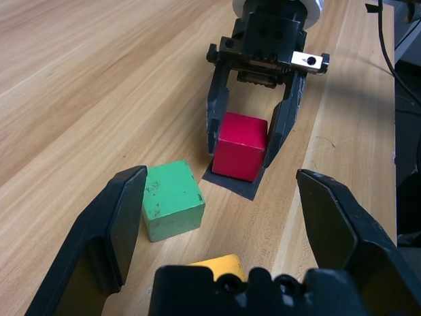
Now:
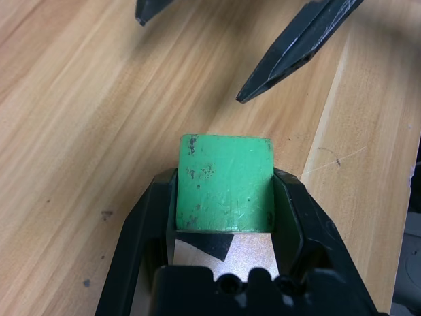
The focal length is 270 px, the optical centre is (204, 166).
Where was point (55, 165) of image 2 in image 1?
[129, 137]
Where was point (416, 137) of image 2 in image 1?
[391, 134]
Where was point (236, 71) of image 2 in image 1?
[251, 92]
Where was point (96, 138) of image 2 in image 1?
[158, 124]
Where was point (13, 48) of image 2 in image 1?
[105, 77]
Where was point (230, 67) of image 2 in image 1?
[248, 91]
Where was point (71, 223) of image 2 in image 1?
hidden
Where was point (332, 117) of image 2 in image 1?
[324, 119]
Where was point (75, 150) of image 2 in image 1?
[143, 129]
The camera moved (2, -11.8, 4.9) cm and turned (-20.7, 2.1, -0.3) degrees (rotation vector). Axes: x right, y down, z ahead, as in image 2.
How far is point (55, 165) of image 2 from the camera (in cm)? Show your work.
In image 1: (129, 137)
Lens distortion: small
With the camera's turn undone = (129, 137) rotated by (20.7, -2.1, 0.3) degrees = (109, 28)
Parallax in y = 28 − 165 = -137 px
Pixels from centre = 28 − 166 = -138 px
Depth = (focal length × move down − pixels from centre × move ahead) / parallax = (270 × (-11.8) − (-138) × 4.9) / (-137) = (-3186 − (-676.2)) / (-137) = -2509.8 / (-137) = 18.3 cm
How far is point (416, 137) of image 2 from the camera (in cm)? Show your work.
In image 1: (391, 134)
Lens distortion: small
With the camera's turn undone = (391, 134) rotated by (20.7, -2.1, 0.3) degrees = (398, 29)
Parallax in y = 29 − 137 = -108 px
Pixels from centre = 29 − 166 = -137 px
Depth = (focal length × move down − pixels from centre × move ahead) / parallax = (270 × (-11.8) − (-137) × 4.9) / (-108) = (-3186 − (-671.3)) / (-108) = -2514.7 / (-108) = 23.3 cm
